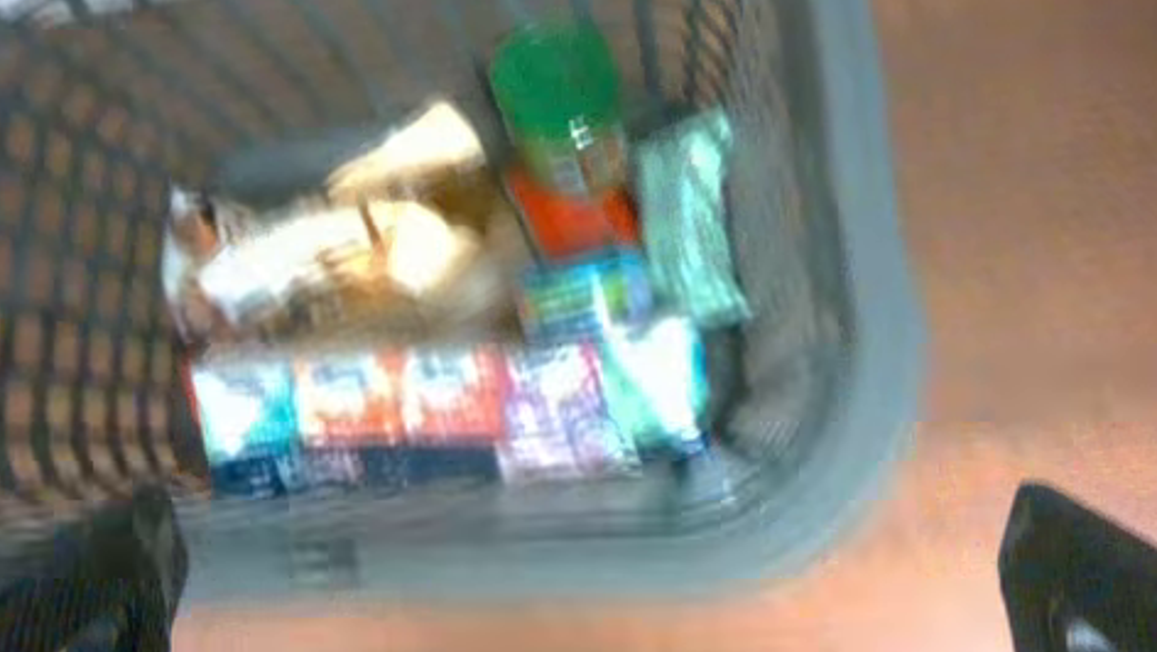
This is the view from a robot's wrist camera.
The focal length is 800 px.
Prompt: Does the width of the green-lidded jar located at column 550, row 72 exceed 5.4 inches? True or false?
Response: False.

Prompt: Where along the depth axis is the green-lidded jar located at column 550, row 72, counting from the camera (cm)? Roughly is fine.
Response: It's about 43 centimetres away.

